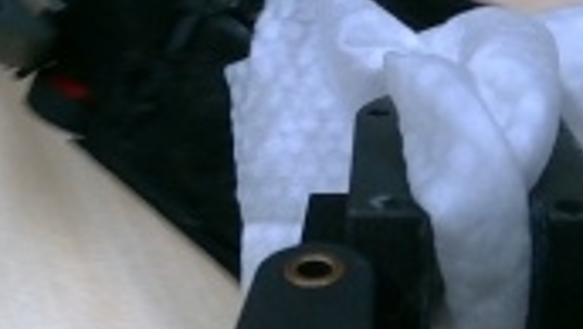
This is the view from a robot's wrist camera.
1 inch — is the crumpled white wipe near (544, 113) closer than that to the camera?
No
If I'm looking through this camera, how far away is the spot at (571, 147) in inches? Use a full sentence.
In this image, the depth of the spot at (571, 147) is roughly 3.2 inches.
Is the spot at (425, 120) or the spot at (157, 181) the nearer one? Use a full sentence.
Between the spot at (157, 181) and the spot at (425, 120), the nearer to the camera turns out to be the spot at (425, 120).
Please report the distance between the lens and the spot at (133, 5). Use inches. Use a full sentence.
The distance from the camera to the spot at (133, 5) is 6.4 inches.
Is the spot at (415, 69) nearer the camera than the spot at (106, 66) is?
Yes
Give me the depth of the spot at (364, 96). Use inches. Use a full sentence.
The distance between the camera and the spot at (364, 96) comes out to 3.8 inches.
